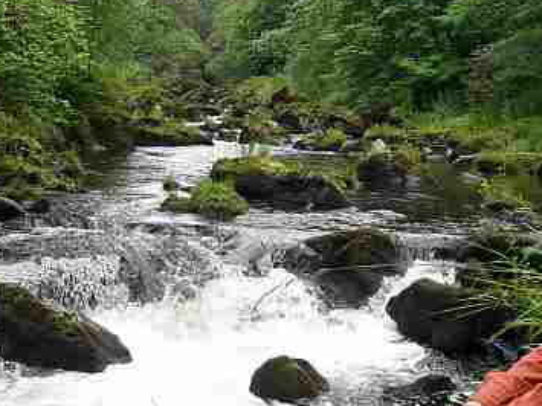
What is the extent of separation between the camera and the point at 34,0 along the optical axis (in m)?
12.9

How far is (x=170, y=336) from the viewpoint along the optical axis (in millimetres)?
8501

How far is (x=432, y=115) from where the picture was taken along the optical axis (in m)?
25.5

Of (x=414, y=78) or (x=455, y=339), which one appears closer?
(x=455, y=339)

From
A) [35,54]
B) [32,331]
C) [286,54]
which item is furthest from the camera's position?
[286,54]

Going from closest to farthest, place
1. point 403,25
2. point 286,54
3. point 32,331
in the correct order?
point 32,331
point 403,25
point 286,54

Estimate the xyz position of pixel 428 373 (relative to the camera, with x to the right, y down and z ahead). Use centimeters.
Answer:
(147, 158, 712)

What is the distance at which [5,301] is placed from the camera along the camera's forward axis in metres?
7.28

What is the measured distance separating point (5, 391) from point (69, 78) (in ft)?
42.5

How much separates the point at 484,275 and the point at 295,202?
5.64 meters

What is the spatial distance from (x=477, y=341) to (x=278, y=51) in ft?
107

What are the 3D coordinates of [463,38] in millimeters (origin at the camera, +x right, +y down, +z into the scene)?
(6868, -5860, 26845)

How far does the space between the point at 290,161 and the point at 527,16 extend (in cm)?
715

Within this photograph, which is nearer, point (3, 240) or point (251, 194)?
point (3, 240)

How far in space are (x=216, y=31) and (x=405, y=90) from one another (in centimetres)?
3137

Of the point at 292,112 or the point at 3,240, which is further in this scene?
the point at 292,112

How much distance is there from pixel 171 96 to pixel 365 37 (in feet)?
47.1

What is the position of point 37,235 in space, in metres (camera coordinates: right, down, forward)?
(-3.02, 0.42, 10.04)

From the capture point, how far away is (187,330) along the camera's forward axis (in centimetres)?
864

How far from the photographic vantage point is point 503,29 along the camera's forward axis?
22.5 metres

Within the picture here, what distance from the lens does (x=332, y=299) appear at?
9.02 m

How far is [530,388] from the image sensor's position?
2.28 m

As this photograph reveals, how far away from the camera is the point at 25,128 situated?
620 inches
